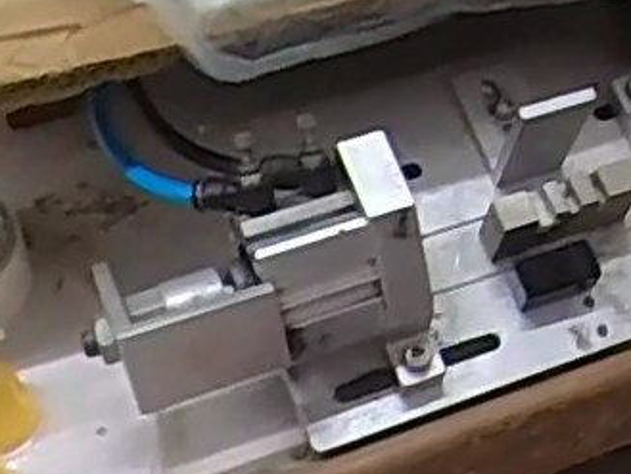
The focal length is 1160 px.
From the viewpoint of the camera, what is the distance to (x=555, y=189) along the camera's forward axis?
0.505 m

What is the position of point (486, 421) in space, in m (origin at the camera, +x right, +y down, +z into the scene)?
(0.074, 0.080, 0.499)

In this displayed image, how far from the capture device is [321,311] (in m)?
0.466

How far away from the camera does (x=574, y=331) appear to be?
51.3cm

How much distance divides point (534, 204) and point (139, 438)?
0.199m

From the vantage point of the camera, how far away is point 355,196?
46.9 centimetres

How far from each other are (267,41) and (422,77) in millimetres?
117

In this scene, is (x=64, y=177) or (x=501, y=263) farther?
(x=64, y=177)

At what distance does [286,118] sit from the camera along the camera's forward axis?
0.561 meters

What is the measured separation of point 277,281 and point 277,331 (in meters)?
0.019

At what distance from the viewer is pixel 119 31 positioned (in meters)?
0.473

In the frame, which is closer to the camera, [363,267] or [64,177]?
[363,267]

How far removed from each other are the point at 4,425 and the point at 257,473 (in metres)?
0.114

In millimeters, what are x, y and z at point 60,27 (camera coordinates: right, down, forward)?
(-103, -85, 479)

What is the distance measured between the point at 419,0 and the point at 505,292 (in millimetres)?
135

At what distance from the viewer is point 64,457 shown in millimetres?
514

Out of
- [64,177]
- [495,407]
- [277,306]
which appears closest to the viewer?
[277,306]

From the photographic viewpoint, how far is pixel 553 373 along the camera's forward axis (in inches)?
19.91

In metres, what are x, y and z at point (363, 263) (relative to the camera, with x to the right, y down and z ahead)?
(0.019, 0.011, 0.464)

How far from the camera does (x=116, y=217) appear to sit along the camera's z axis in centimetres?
61.0

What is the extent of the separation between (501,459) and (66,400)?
19.8cm

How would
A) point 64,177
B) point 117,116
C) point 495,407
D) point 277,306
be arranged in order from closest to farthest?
1. point 277,306
2. point 495,407
3. point 117,116
4. point 64,177

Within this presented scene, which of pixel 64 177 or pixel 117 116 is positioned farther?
pixel 64 177
